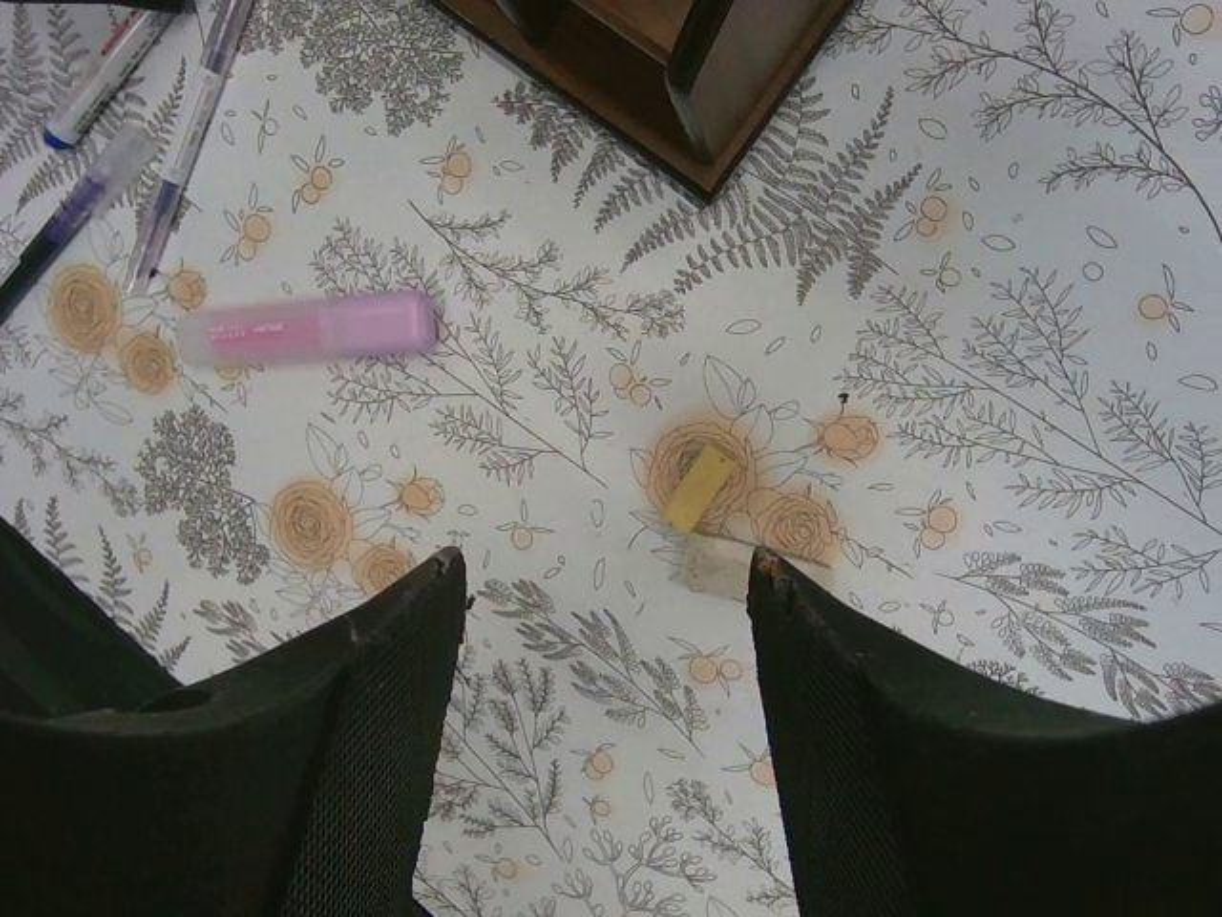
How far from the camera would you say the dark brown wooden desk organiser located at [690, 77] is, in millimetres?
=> 186mm, roughly.
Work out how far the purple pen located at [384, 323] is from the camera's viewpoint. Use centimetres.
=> 28.9cm or so.
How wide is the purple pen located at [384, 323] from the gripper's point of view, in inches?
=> Probably around 0.9in.
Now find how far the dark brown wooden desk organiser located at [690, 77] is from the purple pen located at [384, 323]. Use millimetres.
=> I get 154mm.
